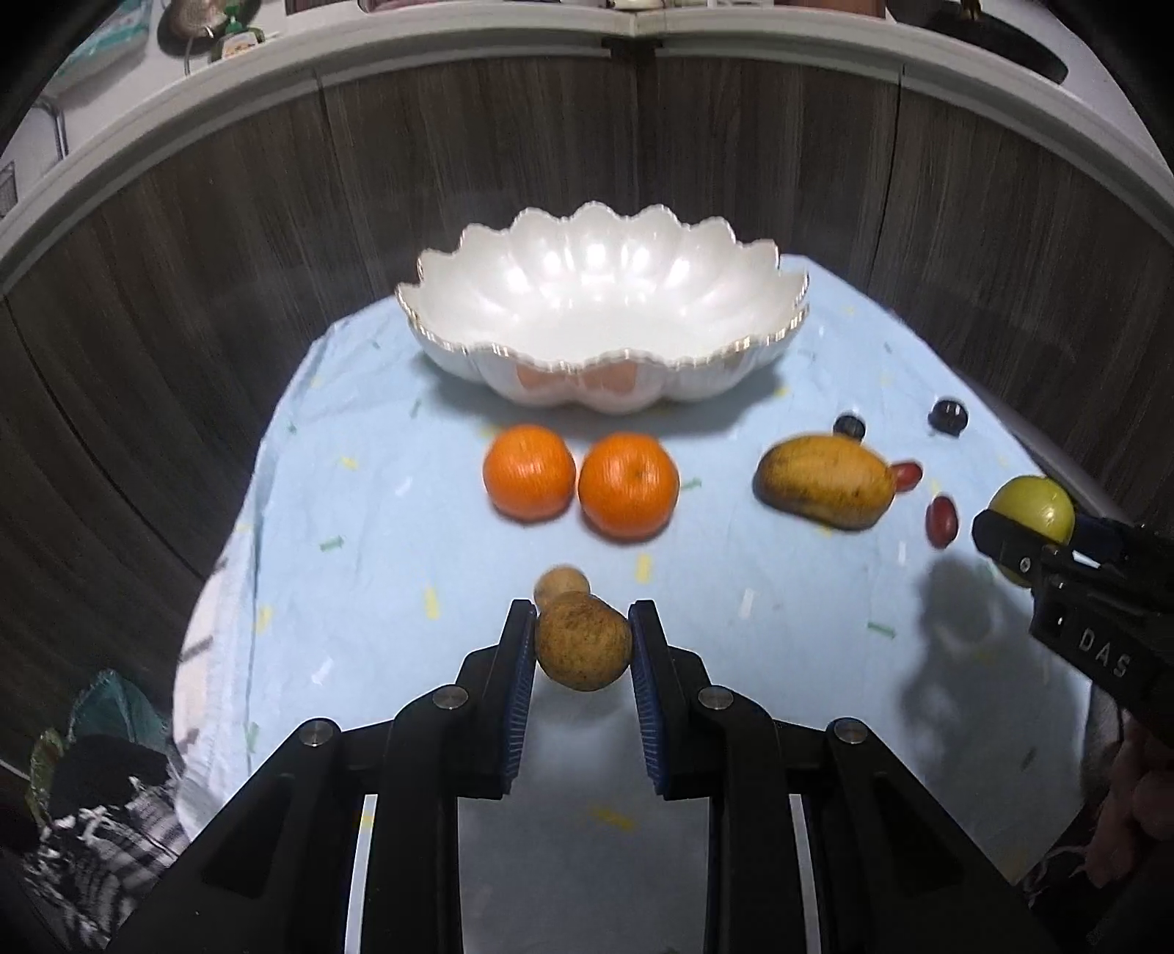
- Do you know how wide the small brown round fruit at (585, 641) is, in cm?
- 2.5 cm
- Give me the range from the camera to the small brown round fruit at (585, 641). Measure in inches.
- 4.0 in
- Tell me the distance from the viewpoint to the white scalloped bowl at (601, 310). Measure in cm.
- 35.2 cm
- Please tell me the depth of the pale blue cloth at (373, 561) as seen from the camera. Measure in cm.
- 20.7 cm
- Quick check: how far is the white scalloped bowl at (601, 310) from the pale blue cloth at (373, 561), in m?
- 0.266 m
